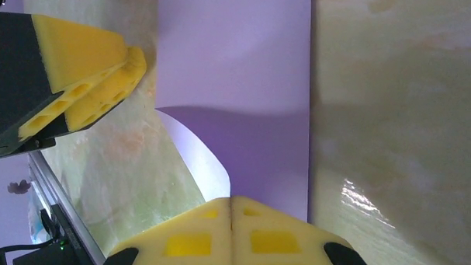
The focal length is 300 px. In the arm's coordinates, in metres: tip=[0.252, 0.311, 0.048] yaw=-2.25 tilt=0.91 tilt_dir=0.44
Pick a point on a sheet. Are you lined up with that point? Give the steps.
Sheet: pixel (238, 22)
Spot straight below the gripper: (297, 182)
Gap right in the image: about -0.028 m
Gap up in the image: about 0.063 m
Image right, in the arm's axes = (cos(yaw), sin(yaw)) = (cos(-2.25), sin(-2.25)) = (-0.628, -0.778)
Image up, in the arm's axes = (-sin(yaw), cos(yaw)) = (0.778, -0.628)
Move = gap right * image right + gap up * image up = -0.028 * (-0.628, -0.778) + 0.063 * (0.778, -0.628) = (0.067, -0.018) m
Goal = tip + move = (0.252, 0.311) + (0.067, -0.018) = (0.319, 0.293) m
Length of the move = sqrt(0.067^2 + (-0.018)^2) = 0.069 m
Lined up (within 0.02 m)? 0.069 >= 0.02, so no
